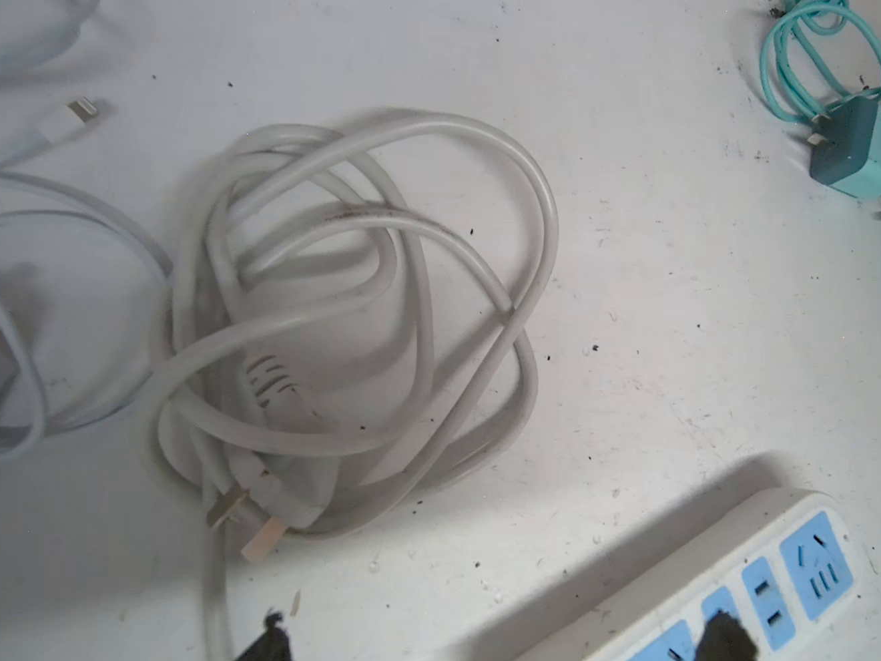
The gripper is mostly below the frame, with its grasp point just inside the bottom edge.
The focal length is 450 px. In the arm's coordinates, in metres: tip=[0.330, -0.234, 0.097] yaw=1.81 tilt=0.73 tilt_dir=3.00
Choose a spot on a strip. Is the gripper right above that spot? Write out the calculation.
Strip: at (753, 555)
Where the gripper would land: (415, 578)
Error right in the image ≈ 0.138 m
Error up in the image ≈ 0.004 m
Image right, in the arm's axes = (cos(yaw), sin(yaw)) = (cos(1.81), sin(1.81)) = (-0.237, 0.972)
Image up, in the arm's axes = (-sin(yaw), cos(yaw)) = (-0.972, -0.237)
Move = error right × image right + error up × image up = 0.138 × (-0.237, 0.972) + 0.004 × (-0.972, -0.237) = (-0.037, 0.133) m
Target = tip + move = (0.330, -0.234) + (-0.037, 0.133) = (0.293, -0.101) m
Length of the move = √((-0.037)² + 0.133²) = 0.138 m
Lined up (within 0.02 m)? 0.138 ≥ 0.02, so no
